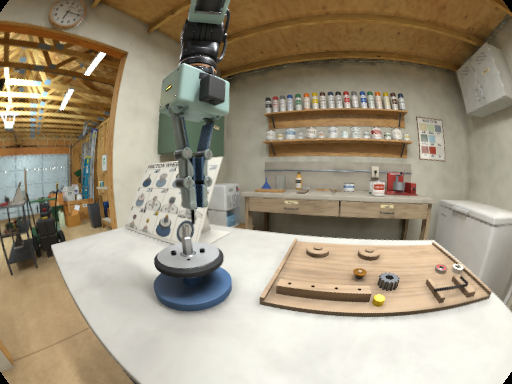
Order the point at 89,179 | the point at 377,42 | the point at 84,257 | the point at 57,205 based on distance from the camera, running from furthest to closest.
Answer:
the point at 89,179, the point at 57,205, the point at 377,42, the point at 84,257

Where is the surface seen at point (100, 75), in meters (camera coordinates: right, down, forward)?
(-3.213, -2.408, 2.408)

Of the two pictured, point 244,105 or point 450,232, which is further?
point 244,105

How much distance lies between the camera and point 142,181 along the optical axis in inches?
28.31

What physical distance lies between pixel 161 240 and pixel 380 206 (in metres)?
1.435

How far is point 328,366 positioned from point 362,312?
0.355ft

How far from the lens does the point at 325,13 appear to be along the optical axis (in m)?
0.998

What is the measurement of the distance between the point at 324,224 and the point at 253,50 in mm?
2113

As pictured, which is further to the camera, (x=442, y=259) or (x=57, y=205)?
(x=57, y=205)

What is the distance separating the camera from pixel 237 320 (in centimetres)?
23.2

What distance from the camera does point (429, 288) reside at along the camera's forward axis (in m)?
0.208

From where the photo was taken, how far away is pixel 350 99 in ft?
5.693

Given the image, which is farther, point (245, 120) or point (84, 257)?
point (245, 120)

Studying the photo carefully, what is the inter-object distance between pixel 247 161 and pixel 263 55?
52.11 inches

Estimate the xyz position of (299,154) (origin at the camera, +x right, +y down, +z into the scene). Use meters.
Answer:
(0.483, -0.416, 2.027)

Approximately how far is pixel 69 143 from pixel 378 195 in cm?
930.7

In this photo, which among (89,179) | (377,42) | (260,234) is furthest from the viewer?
(89,179)

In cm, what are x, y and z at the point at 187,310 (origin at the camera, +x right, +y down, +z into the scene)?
(-10.6, 18.4, 24.0)

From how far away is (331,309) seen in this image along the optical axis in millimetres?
233

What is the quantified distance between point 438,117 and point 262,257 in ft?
8.032

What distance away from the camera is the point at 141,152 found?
49.73 inches

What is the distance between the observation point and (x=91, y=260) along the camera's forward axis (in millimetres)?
342

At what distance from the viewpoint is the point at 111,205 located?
3.604 feet
